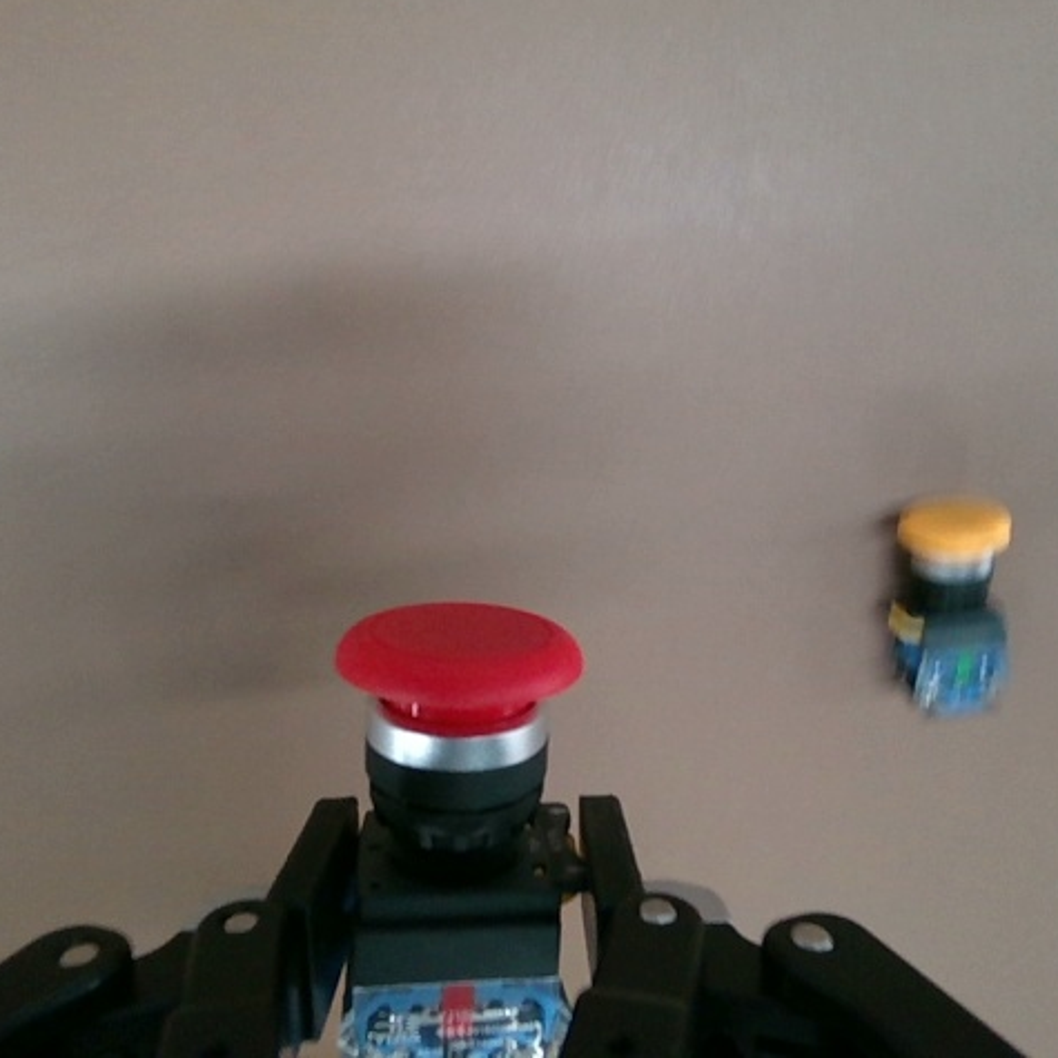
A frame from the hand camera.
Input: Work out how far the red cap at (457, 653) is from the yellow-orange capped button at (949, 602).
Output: It's about 0.254 m.
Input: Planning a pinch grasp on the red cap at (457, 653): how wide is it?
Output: About 0.039 m, judging by the image.
